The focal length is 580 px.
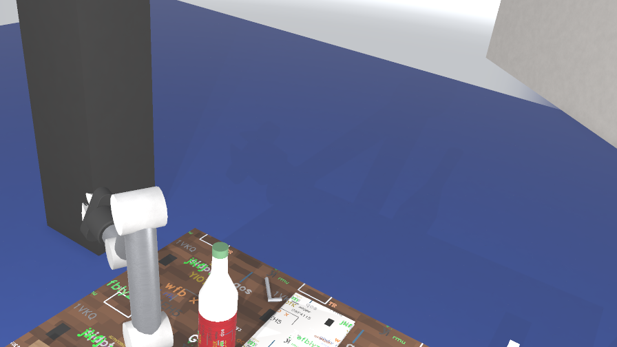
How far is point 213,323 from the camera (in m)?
1.113

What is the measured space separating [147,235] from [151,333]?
0.208 m

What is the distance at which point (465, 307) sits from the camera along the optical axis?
8.299 ft

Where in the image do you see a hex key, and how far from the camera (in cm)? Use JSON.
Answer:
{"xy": [268, 292], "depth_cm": 141.0}

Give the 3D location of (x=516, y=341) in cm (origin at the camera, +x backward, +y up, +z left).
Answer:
(-237.9, -69.2, -86.0)

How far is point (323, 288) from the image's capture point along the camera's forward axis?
254.1cm

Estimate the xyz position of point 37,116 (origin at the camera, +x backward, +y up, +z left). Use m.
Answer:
(-2.423, 0.242, 1.139)

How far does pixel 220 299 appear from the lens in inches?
43.04

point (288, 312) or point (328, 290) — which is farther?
point (328, 290)

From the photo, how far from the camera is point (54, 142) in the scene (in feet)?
7.962

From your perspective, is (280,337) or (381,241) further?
(381,241)

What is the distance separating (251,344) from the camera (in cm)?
125.6

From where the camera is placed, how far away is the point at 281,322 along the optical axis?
1324mm

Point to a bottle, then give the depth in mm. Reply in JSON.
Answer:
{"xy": [217, 303], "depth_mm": 1093}

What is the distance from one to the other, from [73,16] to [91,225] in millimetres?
1050

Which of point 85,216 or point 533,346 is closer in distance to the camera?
point 85,216

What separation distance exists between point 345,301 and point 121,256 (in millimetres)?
1415

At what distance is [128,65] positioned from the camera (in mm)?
2328

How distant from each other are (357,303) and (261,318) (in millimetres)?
1199
